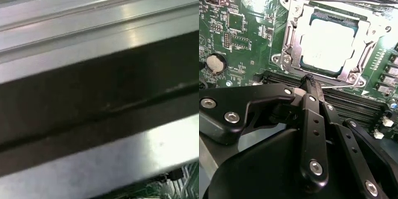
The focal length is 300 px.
- Estimate the distance between the camera and the point at <148, 191>. (Unit: centimeters) Answer in JSON.
- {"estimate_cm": 19.5}
- From this vantage point, how far off is the point at <62, 4>? (Unit: centimeters) Answer in JSON.
- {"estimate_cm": 22.2}
- Not the pixel distance, the real one: how far is the point at <148, 191> from the point at <19, 3>? (Unit: centimeters) Answer in JSON.
- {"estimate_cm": 16.1}
- dist the point at <29, 51> to the point at <47, 59>? (Unit: centimeters) Answer in JSON.
- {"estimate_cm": 1.5}
- Give the depth of the point at <17, 47> relative to the camera. (Unit: centimeters) Answer in JSON.
- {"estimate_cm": 21.6}
- Say the depth of the point at <19, 3>. (Unit: centimeters) Answer in JSON.
- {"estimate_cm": 21.6}
